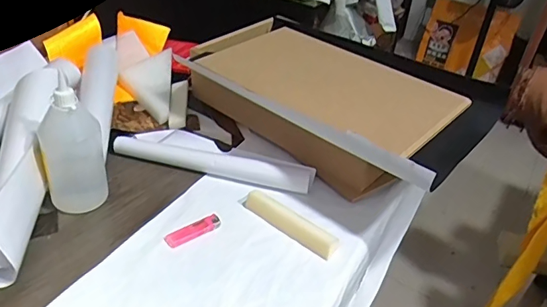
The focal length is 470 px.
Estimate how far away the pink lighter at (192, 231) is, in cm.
63.9
